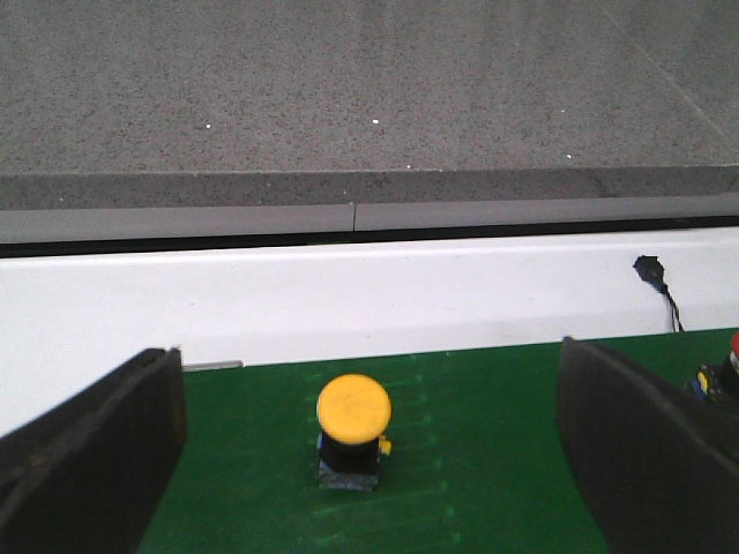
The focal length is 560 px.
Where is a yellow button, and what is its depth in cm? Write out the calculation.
Location: (352, 409)
Edges: (316, 409), (390, 409)
Size in the image = 390 − 316 = 74 px
Actual size ≈ 3.8 cm
Depth = focal length × actual size / size in the image = 560 × 3.8 / 74 = 28.8 cm
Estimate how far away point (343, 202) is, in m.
0.53
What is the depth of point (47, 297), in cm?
50.1
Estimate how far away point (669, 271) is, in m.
0.57
